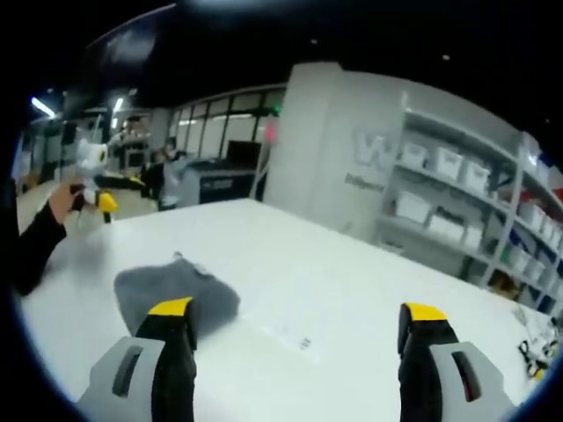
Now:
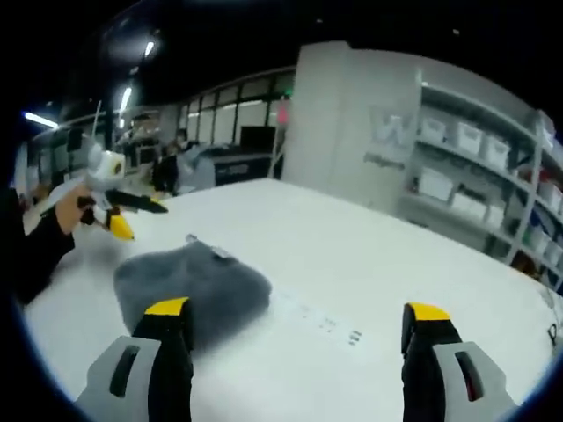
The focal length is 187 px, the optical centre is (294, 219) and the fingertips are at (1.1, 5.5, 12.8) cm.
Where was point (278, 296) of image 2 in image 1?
[246, 309]
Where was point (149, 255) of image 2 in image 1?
[145, 268]
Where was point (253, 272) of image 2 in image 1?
[226, 287]
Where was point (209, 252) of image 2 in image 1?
[192, 269]
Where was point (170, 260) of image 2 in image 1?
[160, 273]
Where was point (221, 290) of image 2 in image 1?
[200, 301]
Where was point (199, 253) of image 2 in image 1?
[183, 269]
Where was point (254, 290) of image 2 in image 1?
[226, 302]
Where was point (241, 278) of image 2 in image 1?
[216, 292]
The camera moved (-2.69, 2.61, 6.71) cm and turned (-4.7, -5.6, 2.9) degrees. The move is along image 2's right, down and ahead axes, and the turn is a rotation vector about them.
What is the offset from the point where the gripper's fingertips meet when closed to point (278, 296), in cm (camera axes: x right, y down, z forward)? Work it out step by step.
Match in image 1: (246, 309)
Lens distortion: too large to triangulate
Depth by eye ≈ 27.0 cm
Right of the camera ≈ -2.5 cm
Down from the camera ≈ 12.0 cm
From the fingertips = (right, down, depth) - fingertips = (-2.5, 12.0, 27.0) - (1.1, 5.5, 12.8) = (-3.6, 6.5, 14.2) cm
Is that point where the fingertips would close? no
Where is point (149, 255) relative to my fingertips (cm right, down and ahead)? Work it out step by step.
Match in image 1: (145, 268)
Lens distortion: too large to triangulate
Depth by eye ≈ 20.1 cm
Right of the camera ≈ -20.4 cm
Down from the camera ≈ 5.1 cm
From the fingertips = (right, down, depth) - fingertips = (-20.4, 5.1, 20.1) - (1.1, 5.5, 12.8) = (-21.5, -0.4, 7.3) cm
Is that point where the fingertips would close? no
